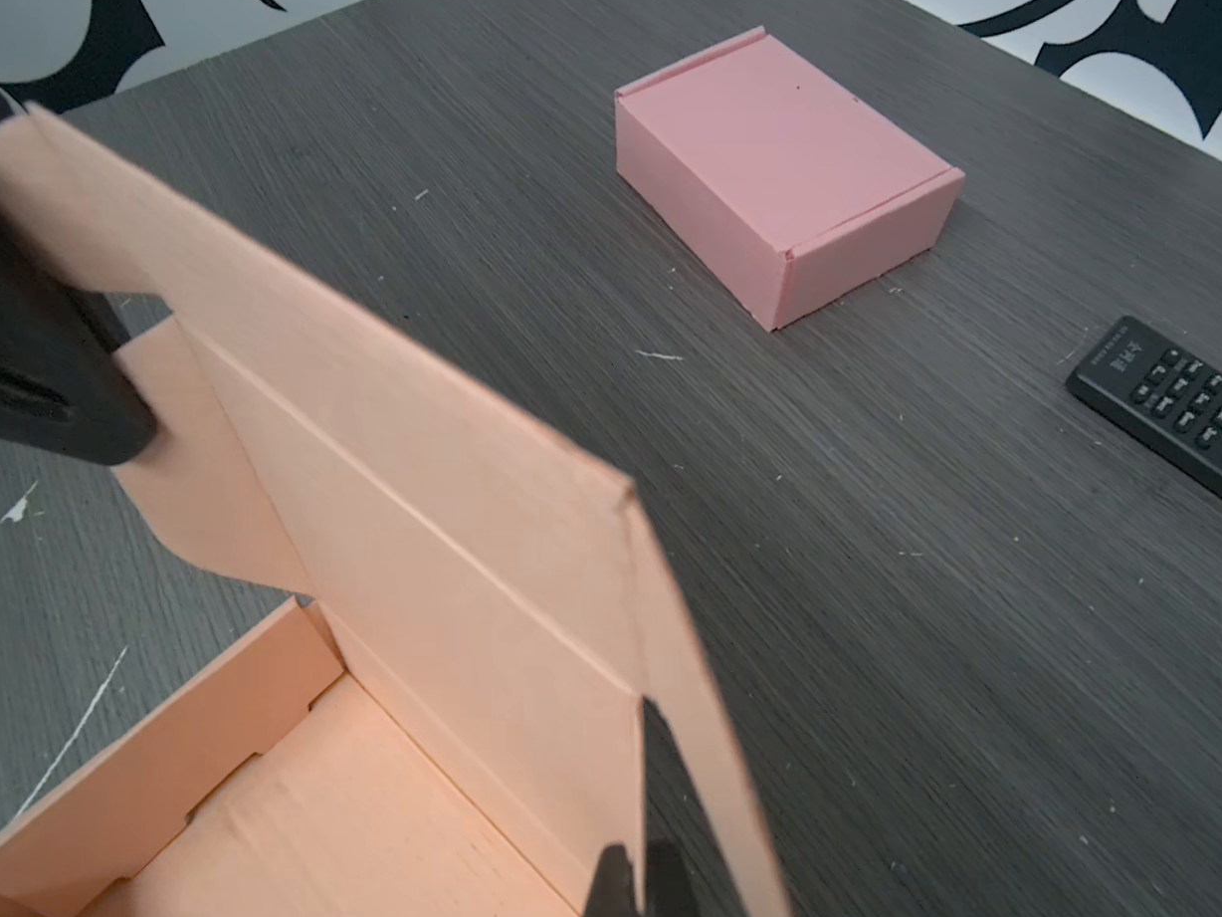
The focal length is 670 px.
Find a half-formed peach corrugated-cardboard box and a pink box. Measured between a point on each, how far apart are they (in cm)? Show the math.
Half-formed peach corrugated-cardboard box: at (288, 897), depth ≈ 21.1 cm
Pink box: at (805, 196), depth ≈ 31.1 cm
Offset in the image plane ≈ 31.2 cm
Depth offset = 31.1 − 21.1 = 10.0 cm
Straight-line distance = √(offset in the image plane² + depth offset²) = √(31.2² + 10.0²) = 32.8 cm
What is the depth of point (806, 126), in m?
0.34
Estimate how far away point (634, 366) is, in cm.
31.8
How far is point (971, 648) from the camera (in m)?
0.24
